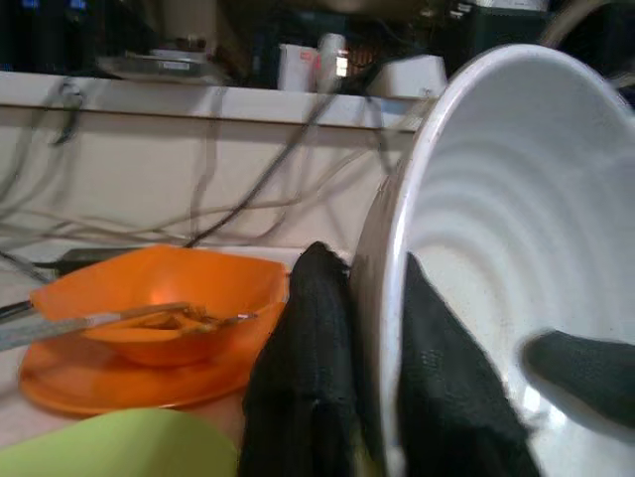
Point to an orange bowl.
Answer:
(160, 304)

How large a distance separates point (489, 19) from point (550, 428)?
1.730 feet

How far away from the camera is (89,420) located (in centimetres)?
24.6

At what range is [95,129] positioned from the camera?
1.626 feet

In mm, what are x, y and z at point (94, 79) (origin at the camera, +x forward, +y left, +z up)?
(456, 261, 191)

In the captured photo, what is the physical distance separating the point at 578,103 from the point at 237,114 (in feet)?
1.356

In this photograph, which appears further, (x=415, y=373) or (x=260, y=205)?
(x=260, y=205)

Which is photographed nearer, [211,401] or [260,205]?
[211,401]

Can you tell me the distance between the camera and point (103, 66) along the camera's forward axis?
428mm

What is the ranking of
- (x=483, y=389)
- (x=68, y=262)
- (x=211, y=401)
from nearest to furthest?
(x=483, y=389) < (x=211, y=401) < (x=68, y=262)

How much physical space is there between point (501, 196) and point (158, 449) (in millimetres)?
224

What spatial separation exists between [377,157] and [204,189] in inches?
9.03

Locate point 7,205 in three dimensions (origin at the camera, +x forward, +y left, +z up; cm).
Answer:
(50.5, 39.9, 5.1)

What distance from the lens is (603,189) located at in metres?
0.147

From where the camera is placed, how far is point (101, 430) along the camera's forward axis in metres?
0.241

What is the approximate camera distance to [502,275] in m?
0.157

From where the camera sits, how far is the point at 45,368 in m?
0.301

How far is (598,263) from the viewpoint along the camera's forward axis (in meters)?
0.158
